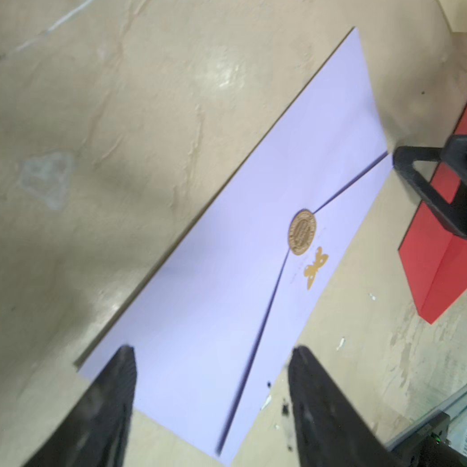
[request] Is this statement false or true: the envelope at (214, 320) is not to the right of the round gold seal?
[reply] true
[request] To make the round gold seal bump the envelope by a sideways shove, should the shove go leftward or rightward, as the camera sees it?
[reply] leftward
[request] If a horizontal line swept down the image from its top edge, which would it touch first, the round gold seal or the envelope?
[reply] the round gold seal
